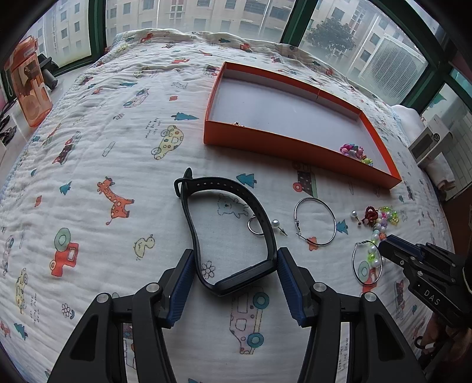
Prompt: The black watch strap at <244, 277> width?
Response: Around 6.0 cm

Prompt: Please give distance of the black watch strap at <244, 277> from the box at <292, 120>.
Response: Around 22.1 cm

